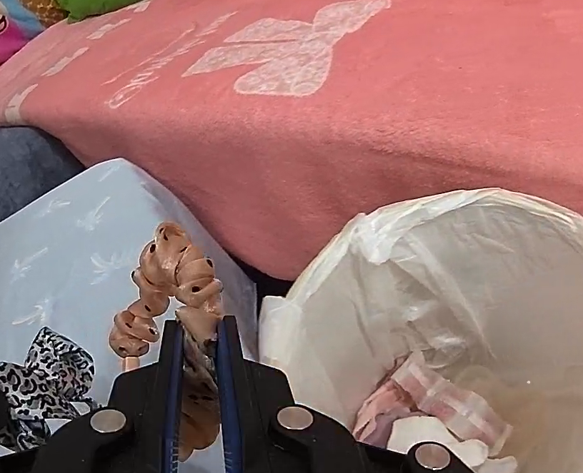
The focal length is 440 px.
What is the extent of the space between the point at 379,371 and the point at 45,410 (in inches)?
13.51

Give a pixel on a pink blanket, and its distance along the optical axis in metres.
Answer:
(411,120), 0.357 metres

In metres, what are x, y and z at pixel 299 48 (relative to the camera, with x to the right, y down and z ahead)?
(0.016, -0.228, 0.508)

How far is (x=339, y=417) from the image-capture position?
36.8 centimetres

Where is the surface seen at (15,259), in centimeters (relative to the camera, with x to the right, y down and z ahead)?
(-31.2, 2.8, 43.5)

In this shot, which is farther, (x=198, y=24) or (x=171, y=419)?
(x=198, y=24)

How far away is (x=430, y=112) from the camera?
35.8 centimetres

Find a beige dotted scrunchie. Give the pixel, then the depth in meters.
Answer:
[173,270], 0.134 meters

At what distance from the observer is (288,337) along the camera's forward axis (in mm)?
272

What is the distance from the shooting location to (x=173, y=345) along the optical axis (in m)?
0.100

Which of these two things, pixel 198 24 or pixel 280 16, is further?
pixel 198 24

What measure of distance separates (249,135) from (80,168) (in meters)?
0.552

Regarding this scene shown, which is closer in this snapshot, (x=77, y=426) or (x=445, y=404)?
(x=77, y=426)

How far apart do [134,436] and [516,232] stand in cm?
31.7

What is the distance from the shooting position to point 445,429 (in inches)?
13.73

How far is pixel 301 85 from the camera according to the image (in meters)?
0.436

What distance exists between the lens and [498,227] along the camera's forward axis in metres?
0.320

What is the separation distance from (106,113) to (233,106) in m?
0.229

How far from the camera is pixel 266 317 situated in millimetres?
281
